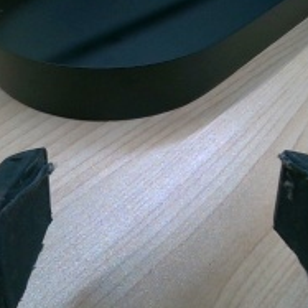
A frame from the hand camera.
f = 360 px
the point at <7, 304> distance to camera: 7.0 cm
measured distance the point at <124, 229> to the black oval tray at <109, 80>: 6.2 cm
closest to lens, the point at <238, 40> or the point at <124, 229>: the point at <124, 229>
